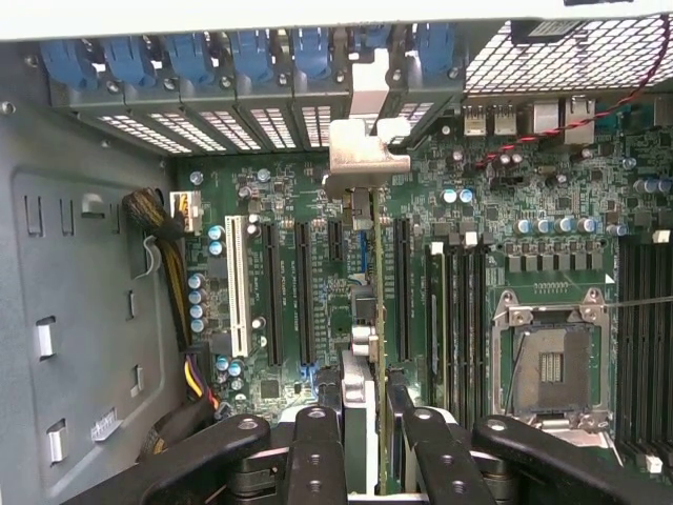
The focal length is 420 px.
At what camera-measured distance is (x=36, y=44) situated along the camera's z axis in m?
0.14

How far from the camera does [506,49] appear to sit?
16.4 centimetres

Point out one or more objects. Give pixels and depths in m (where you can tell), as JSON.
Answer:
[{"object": "pale metal end bracket", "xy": [369, 153]}, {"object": "CPU socket", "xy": [551, 363], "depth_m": 0.264}, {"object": "gpu", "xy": [371, 315]}, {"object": "motherboard", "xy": [315, 210], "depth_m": 0.258}]

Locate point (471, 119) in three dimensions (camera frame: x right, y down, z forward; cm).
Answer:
(7.9, -8.0, 23.9)

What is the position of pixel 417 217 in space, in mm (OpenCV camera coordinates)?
(52, -25, 259)

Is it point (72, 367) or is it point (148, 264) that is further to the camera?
point (148, 264)

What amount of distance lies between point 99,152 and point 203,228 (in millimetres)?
85

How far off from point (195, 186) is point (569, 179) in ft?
0.77

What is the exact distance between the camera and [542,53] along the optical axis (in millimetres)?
170

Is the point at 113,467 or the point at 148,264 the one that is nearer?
the point at 113,467

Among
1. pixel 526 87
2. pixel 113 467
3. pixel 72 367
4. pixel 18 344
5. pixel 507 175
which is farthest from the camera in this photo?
pixel 507 175

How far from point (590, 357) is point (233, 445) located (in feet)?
0.84

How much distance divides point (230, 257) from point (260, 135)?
3.05 inches

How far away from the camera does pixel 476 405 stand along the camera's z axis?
0.27m

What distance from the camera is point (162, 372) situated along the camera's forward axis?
23.7cm

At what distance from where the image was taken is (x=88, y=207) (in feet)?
0.56

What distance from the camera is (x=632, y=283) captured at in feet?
0.86

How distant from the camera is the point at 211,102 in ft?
0.49
